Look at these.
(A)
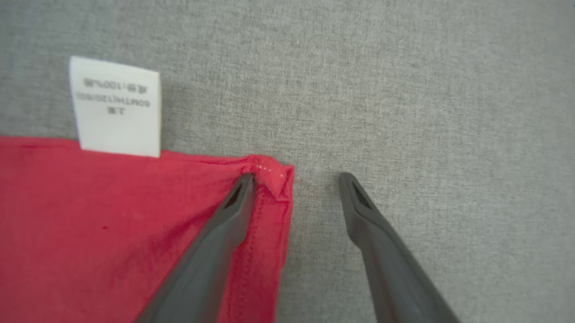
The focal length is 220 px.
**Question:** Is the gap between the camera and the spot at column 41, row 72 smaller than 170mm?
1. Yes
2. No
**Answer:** 1

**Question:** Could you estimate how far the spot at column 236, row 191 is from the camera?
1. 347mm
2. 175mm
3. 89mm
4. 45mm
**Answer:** 3

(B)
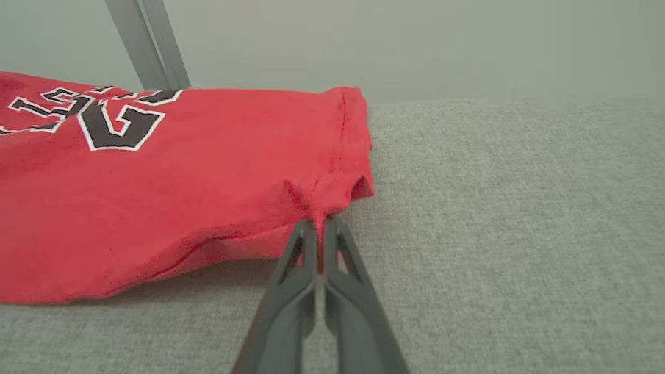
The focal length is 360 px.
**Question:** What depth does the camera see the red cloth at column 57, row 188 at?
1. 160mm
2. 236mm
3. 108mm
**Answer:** 1

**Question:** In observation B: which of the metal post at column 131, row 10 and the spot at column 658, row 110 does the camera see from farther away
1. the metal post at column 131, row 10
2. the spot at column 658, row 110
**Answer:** 1

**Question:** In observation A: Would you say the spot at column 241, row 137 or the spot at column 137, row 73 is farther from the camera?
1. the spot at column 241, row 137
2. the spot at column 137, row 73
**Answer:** 1

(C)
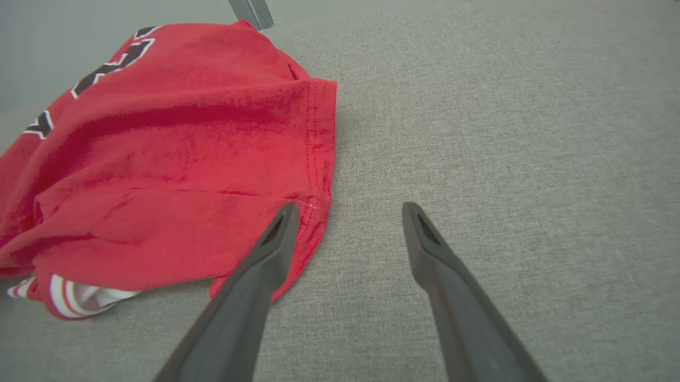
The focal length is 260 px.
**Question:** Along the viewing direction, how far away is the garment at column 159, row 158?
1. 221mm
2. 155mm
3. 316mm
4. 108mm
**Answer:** 2

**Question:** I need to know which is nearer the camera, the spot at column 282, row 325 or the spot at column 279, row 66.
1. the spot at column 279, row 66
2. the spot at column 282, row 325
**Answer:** 2

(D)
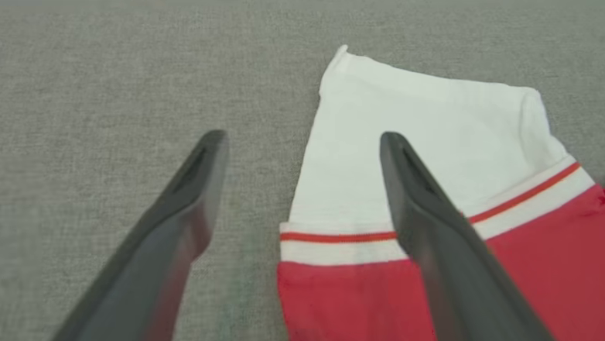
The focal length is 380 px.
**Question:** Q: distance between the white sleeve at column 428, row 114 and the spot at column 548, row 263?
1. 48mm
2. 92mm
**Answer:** 2

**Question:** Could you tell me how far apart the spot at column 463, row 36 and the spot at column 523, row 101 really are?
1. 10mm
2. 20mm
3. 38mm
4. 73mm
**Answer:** 4

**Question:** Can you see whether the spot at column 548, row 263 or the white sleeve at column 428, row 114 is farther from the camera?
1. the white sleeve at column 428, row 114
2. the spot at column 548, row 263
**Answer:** 1

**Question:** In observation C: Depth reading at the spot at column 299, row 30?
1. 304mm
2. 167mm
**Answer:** 1

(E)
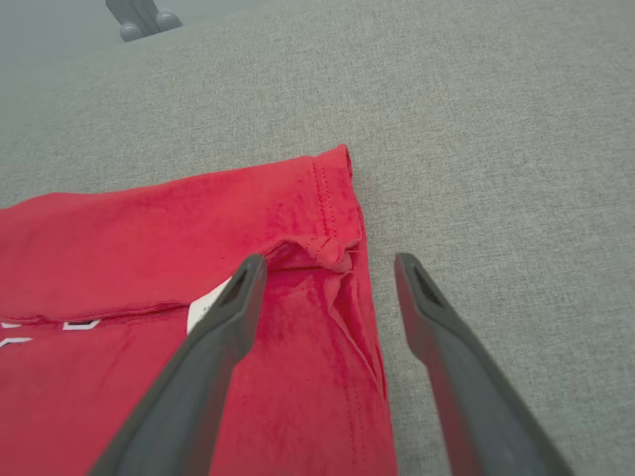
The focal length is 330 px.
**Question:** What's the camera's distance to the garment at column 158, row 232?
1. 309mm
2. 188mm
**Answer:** 2

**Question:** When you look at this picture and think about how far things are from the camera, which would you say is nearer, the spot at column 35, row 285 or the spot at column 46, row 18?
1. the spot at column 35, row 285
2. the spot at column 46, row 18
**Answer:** 1

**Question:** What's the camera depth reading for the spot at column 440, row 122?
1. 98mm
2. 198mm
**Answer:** 2

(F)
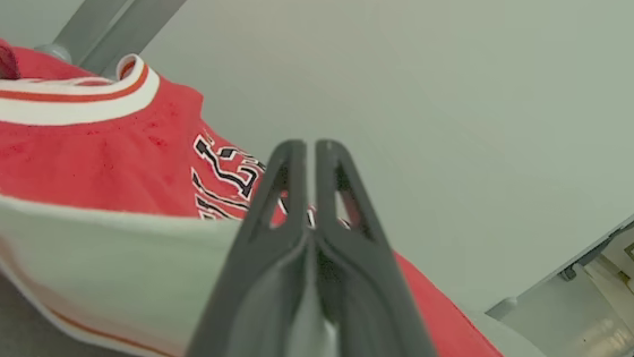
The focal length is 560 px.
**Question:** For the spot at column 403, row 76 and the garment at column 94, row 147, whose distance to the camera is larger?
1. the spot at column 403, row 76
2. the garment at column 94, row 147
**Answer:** 1

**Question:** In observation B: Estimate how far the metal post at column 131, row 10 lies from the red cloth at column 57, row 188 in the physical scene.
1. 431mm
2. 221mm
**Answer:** 1

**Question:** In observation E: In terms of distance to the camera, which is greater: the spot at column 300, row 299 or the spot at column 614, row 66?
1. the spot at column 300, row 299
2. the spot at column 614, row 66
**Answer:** 2

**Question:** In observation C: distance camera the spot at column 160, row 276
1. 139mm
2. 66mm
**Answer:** 1

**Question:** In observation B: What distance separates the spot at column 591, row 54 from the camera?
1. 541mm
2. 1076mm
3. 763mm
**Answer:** 1

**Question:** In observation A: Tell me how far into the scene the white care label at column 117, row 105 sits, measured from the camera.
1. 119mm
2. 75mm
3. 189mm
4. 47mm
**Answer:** 2

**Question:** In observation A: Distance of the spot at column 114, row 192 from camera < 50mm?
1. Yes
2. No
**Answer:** 2

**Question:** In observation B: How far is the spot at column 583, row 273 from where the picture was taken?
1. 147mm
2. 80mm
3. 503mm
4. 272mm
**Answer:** 1

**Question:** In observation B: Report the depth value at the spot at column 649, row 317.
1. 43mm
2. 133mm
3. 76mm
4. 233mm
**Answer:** 2

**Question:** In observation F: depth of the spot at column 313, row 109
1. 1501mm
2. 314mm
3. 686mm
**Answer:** 3

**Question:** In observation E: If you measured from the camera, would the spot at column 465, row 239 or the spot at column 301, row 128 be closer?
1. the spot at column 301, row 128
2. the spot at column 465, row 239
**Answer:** 2

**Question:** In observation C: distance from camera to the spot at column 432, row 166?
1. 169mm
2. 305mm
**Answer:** 1

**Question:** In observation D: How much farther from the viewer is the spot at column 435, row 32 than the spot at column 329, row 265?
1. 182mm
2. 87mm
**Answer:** 2

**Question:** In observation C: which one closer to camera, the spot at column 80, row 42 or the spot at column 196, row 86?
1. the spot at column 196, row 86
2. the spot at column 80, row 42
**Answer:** 1

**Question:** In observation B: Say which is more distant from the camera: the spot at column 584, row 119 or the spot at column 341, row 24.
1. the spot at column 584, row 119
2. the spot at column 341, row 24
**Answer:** 2

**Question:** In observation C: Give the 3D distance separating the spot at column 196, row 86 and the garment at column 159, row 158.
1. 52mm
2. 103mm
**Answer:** 1

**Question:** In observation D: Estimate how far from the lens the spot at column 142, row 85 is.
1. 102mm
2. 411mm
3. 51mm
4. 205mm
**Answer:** 4

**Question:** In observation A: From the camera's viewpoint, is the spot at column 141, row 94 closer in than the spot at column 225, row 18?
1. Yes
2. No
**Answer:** 1

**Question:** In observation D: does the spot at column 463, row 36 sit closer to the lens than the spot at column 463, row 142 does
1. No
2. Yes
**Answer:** 1

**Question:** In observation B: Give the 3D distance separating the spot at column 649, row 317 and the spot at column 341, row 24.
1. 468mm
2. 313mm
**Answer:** 1

